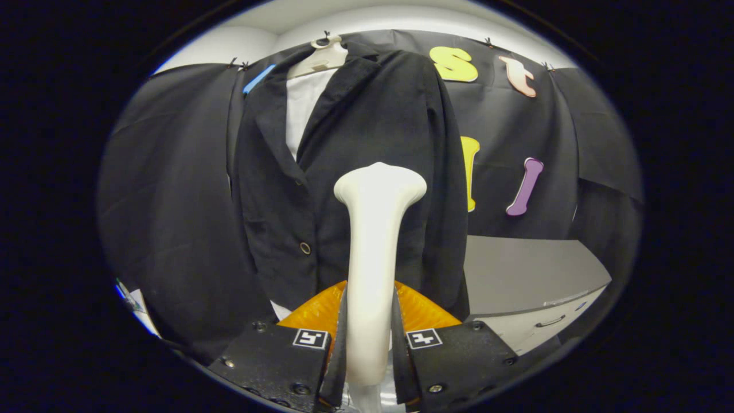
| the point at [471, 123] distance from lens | 54.1 cm. |
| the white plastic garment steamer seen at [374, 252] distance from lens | 12.6 cm. |
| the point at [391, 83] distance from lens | 22.4 cm. |
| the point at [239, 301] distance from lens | 80.8 cm. |
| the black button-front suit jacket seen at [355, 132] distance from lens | 24.5 cm. |
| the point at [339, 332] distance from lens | 7.1 cm. |
